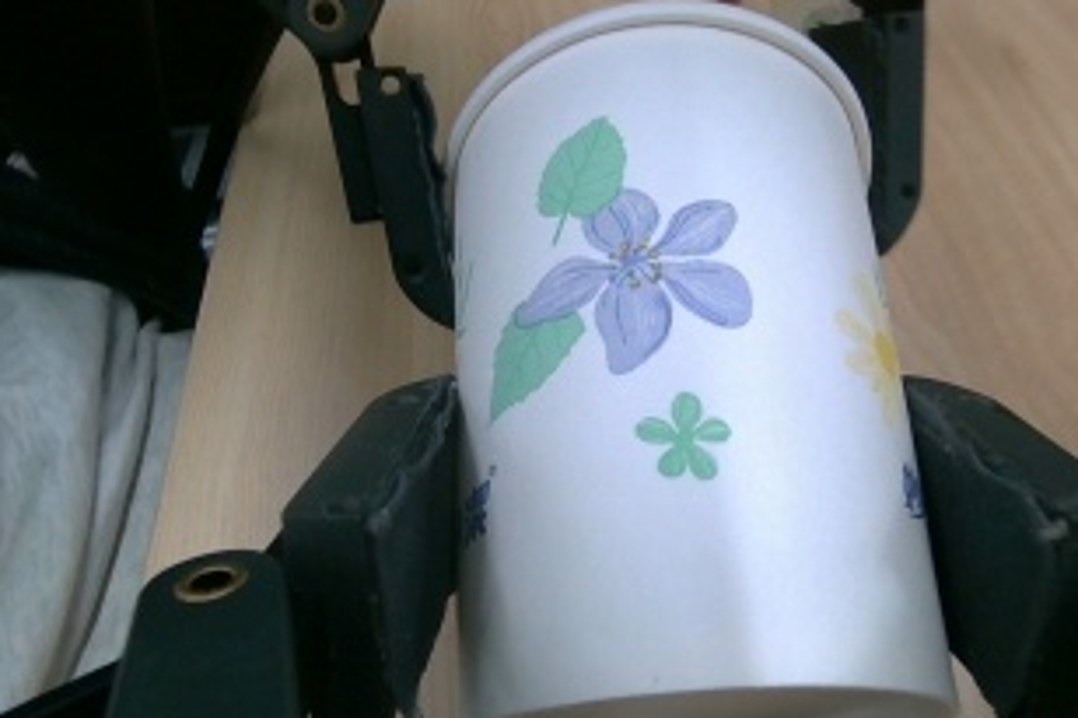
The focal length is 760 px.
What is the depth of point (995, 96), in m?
0.326
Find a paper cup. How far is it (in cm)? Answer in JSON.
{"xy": [701, 611], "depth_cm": 6.7}
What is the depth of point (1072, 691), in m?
0.069
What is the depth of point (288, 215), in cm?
31.0
